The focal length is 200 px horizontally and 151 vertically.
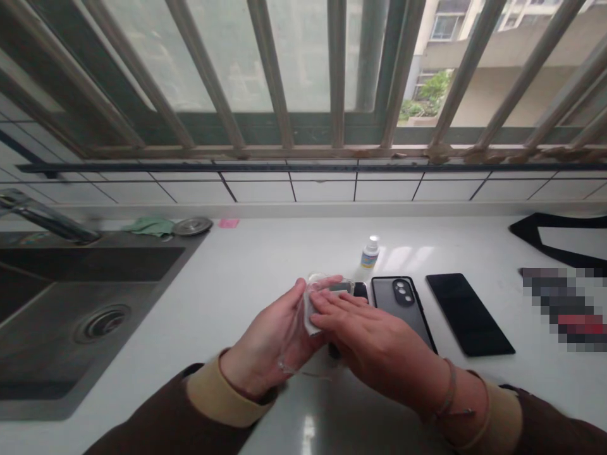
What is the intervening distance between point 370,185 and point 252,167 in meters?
0.266

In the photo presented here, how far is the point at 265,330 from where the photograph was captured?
0.733ft

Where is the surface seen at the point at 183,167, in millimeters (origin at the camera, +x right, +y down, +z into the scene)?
(-247, -168, 482)

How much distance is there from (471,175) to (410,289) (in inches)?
14.20

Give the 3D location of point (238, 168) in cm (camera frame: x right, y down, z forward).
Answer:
(-13.3, -16.7, 46.3)

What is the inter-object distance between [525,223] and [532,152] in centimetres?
22.8

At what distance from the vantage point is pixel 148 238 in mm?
577

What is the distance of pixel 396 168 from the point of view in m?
0.409

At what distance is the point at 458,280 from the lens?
0.336 m

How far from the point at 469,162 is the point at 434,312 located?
401mm

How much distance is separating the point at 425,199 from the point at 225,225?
519 mm

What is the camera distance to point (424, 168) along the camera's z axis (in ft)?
1.315

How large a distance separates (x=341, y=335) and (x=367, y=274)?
0.205 meters

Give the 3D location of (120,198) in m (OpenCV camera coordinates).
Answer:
(-0.432, -0.092, 0.576)

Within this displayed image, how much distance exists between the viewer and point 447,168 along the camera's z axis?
389mm

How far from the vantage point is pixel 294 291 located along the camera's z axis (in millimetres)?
267

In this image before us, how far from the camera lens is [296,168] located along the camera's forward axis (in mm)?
447

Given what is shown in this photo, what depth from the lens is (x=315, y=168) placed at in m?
0.440
